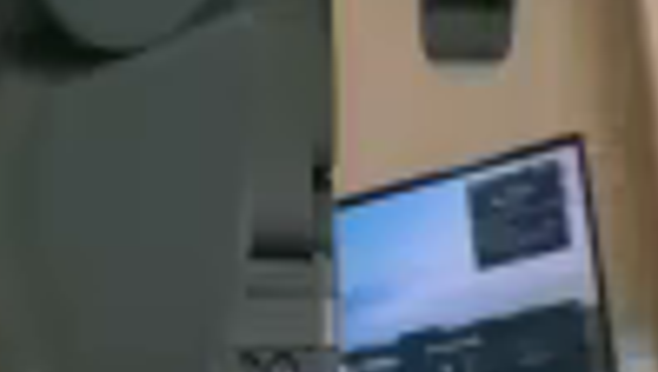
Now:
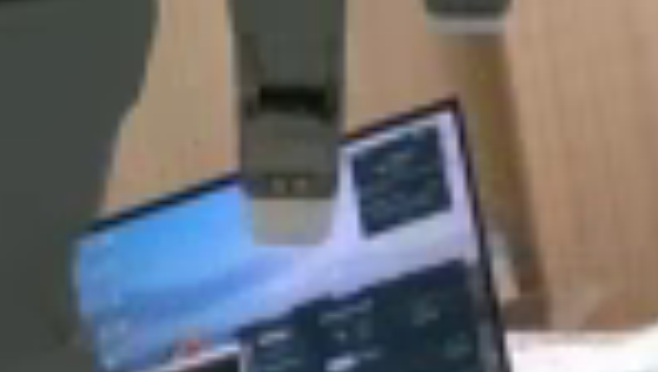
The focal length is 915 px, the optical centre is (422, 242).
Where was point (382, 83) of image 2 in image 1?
hidden
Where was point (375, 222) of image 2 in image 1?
[489, 255]
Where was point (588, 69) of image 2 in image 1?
out of view
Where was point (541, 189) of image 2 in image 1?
out of view
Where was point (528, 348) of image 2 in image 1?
out of view
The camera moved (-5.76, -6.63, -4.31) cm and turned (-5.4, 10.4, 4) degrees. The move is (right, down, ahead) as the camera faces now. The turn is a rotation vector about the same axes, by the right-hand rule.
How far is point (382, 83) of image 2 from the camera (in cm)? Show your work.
Match in image 1: hidden, so can't triangulate
Depth ≈ 277.4 cm
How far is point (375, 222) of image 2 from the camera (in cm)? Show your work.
Match in image 1: (489, 255)
Lens distortion: small
Without the rotation = (489, 255) rotated by (5.4, -10.4, -4) degrees = (320, 169)
Disparity in x = 320 − 375 = -55 px
Pixels from centre = 320 − 422 = -102 px
Depth = (focal length × move right − pixels from centre × move ahead) ÷ disparity = (915 × (-5.76) − (-102) × (-4.31)) ÷ (-55) = (-5270.4 − 439.62) ÷ (-55) = -5710.02 ÷ (-55) = 103.8 cm
